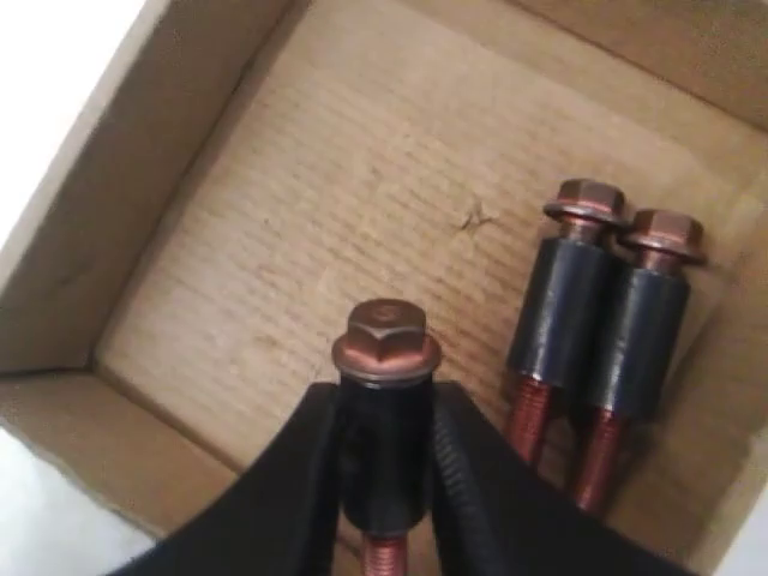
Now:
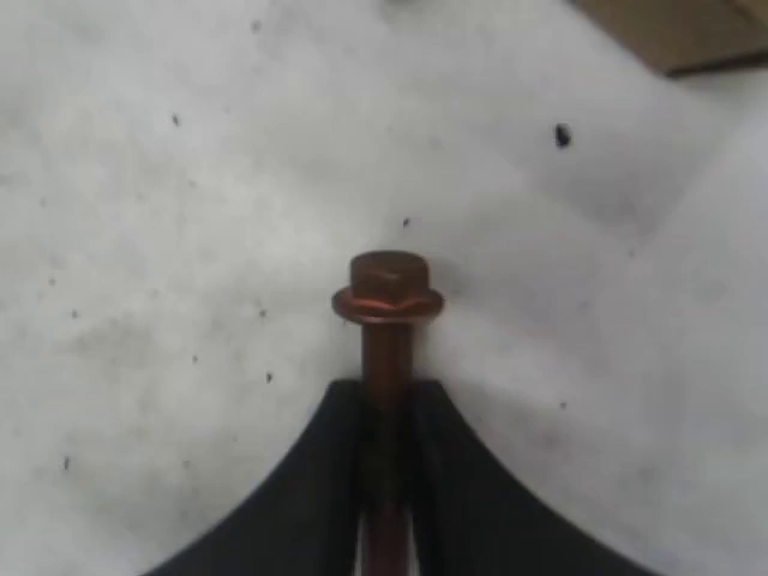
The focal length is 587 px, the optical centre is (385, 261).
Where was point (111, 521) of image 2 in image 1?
out of view
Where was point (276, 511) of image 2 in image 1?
on the gripper
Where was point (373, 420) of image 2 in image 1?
moved
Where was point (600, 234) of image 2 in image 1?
out of view
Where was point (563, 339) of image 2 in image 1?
out of view
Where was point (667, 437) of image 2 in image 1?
out of view
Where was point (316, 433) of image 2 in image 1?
on the gripper
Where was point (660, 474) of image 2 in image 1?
out of view
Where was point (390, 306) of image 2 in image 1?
moved
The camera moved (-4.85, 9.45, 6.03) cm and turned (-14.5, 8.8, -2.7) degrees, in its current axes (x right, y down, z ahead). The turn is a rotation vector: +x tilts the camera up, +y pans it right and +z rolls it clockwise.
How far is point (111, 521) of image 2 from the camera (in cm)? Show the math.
Match in image 1: out of view, so can't triangulate
Depth by eye ≈ 12.7 cm
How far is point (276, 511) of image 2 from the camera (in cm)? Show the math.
Match in image 1: it moves with the camera, so can't triangulate
Depth by eye ≈ 7.3 cm
